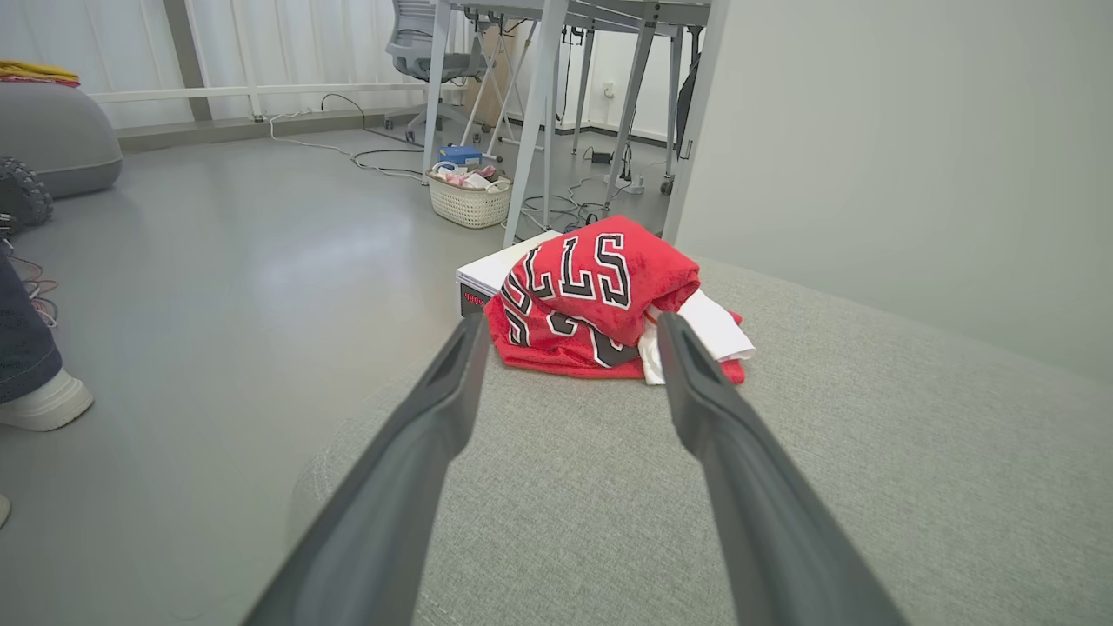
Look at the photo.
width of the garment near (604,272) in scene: 11 centimeters
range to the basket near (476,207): 141 centimeters
